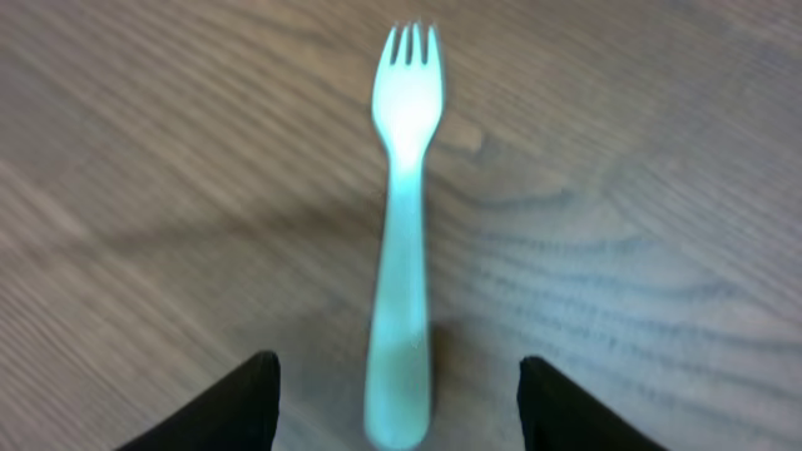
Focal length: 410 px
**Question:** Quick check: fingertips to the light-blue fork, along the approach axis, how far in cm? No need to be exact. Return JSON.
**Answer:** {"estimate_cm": 10}

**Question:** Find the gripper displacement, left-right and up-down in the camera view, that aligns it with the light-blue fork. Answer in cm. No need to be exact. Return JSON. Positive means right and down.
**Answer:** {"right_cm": 0, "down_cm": -5}

